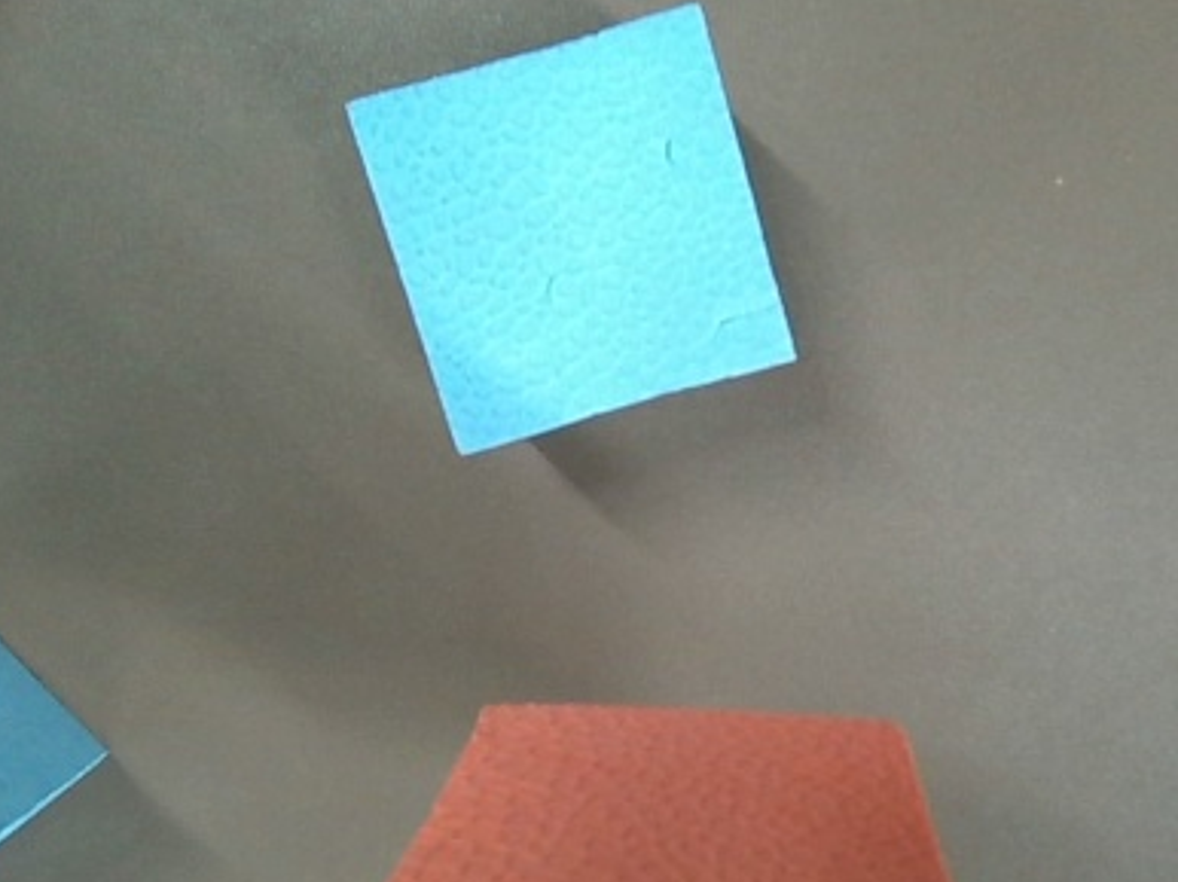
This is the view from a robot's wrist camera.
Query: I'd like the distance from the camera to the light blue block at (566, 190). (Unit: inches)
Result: about 7.5 in
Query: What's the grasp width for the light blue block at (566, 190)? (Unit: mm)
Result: about 58 mm
